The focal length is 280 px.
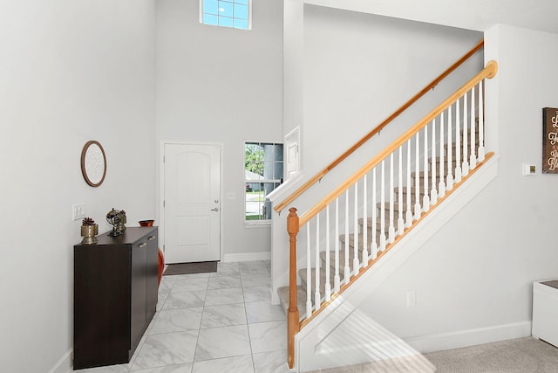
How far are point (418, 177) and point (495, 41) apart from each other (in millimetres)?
1460

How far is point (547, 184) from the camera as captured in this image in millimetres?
2590

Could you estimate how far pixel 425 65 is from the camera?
349 cm

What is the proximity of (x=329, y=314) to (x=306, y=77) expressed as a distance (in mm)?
2470

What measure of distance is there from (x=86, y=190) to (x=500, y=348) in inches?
145

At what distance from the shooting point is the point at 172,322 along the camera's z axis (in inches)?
111

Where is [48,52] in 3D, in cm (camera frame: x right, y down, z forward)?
(-154, -89, 187)

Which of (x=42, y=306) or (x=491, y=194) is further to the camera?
(x=491, y=194)

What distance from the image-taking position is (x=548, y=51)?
2602 millimetres

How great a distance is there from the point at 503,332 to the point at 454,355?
0.61 m

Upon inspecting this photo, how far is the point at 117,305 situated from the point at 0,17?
1904 mm

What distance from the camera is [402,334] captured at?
2.24m

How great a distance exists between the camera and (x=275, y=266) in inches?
126

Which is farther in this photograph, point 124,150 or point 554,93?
point 124,150

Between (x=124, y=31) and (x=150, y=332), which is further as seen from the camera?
(x=124, y=31)

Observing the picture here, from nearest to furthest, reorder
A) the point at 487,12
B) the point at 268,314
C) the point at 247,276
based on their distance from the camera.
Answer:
1. the point at 487,12
2. the point at 268,314
3. the point at 247,276

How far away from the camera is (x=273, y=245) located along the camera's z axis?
3.17 meters

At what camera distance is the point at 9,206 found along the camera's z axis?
154cm

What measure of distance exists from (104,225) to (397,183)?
3.24 metres

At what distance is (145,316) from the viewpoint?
8.26 feet

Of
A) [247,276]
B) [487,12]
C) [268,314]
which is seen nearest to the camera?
[487,12]

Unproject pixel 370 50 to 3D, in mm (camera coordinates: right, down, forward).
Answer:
(1094, -1618, 3344)

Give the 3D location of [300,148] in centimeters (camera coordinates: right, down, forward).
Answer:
(25, -45, 330)
